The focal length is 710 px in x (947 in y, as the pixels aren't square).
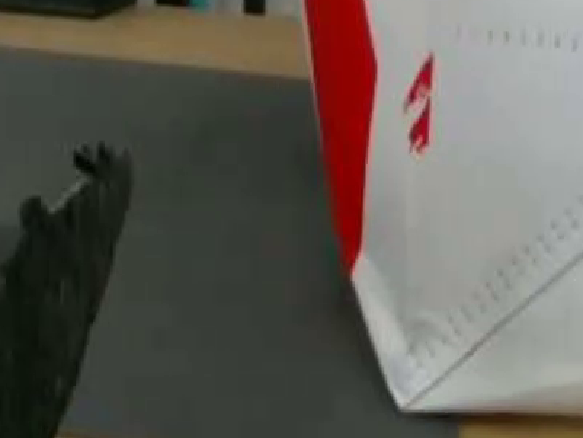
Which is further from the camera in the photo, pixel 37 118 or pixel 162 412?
pixel 37 118

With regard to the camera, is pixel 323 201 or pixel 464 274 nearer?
pixel 464 274

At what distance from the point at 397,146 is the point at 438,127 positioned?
14mm

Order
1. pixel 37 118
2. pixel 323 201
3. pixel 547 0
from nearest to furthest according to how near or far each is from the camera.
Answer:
pixel 547 0 < pixel 323 201 < pixel 37 118

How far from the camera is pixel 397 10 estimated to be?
21.1cm

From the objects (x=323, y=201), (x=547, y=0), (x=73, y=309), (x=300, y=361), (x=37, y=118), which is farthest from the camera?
(x=37, y=118)

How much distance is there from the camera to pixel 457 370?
8.67 inches

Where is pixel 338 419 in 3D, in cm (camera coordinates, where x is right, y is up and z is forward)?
(1.5, -4.8, 22.6)

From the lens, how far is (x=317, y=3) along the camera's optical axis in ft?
0.80

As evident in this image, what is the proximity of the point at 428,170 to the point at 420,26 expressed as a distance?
0.03m

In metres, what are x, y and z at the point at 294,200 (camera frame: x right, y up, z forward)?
(0.002, 0.008, 0.376)

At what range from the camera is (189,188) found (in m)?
0.39

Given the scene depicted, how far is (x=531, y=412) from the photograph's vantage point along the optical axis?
22.2cm

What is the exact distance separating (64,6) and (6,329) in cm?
71.5

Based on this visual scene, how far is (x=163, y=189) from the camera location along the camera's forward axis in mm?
390

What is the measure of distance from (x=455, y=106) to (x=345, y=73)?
0.04 m

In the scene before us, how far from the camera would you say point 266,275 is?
1.010ft

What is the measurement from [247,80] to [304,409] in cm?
37.7

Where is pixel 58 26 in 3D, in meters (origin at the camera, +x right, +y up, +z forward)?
(-0.229, 0.143, 0.716)

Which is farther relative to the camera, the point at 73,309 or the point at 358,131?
the point at 358,131

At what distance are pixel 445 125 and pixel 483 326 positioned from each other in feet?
0.16

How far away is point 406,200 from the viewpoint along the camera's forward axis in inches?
8.52

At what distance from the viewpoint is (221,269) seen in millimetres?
314
